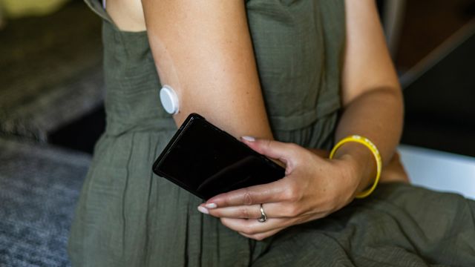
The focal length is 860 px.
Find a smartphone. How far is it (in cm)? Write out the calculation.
Pixel: (212, 161)
Edges: (162, 152), (283, 174)
Size in the image = √((283 − 162)² + (174 − 152)²) = 123 px
Real size ≈ 12.8 cm
Depth = focal length × real size ÷ size in the image = 860 × 12.8 ÷ 123 = 89.5 cm
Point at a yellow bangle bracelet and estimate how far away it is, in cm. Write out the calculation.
Pixel: (374, 153)
Edges: (351, 136), (375, 187)
Size in the image = √((375 − 351)² + (187 − 136)²) = 56 px
Real size ≈ 6.7 cm
Depth = focal length × real size ÷ size in the image = 860 × 6.7 ÷ 56 = 102.9 cm
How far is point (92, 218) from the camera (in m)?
0.99
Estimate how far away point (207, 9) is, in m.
0.86
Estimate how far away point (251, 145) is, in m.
0.90
